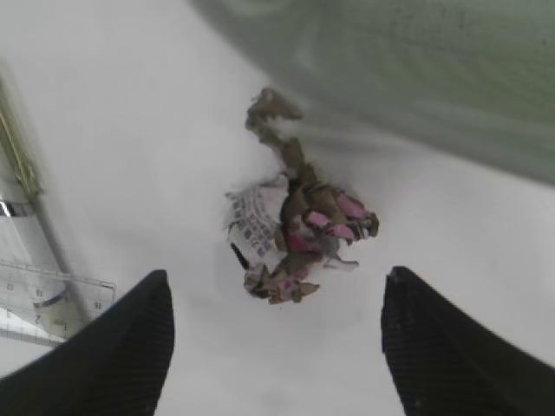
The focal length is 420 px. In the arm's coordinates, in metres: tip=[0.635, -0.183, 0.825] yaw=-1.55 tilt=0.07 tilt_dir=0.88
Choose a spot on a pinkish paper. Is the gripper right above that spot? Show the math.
Pinkish paper: at (299, 229)
Where the gripper would land: (276, 264)
Error right in the image ≈ 0.006 m
Error up in the image ≈ 0.009 m
Image right, in the arm's axes = (cos(yaw), sin(yaw)) = (cos(-1.55), sin(-1.55)) = (0.021, -1.000)
Image up, in the arm's axes = (-sin(yaw), cos(yaw)) = (1.000, 0.021)
Move = error right * image right + error up * image up = 0.006 * (0.021, -1.000) + 0.009 * (1.000, 0.021) = (0.009, -0.006) m
Goal = tip + move = (0.635, -0.183) + (0.009, -0.006) = (0.644, -0.189) m
Length of the move = sqrt(0.009^2 + (-0.006)^2) = 0.011 m
Lined up (within 0.02 m)? 0.011 < 0.02, so yes
